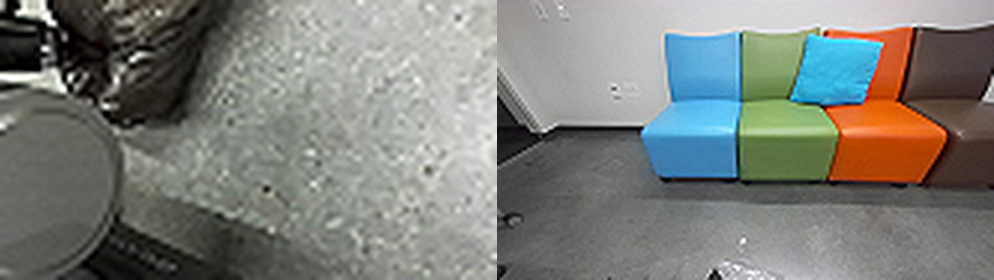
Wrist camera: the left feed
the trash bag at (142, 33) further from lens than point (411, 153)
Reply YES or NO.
YES
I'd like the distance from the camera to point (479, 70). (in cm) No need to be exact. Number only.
41
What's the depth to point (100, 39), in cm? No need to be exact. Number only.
55
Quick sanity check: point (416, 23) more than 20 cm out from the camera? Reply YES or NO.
YES
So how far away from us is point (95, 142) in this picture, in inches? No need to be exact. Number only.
12
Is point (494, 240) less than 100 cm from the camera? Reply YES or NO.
YES
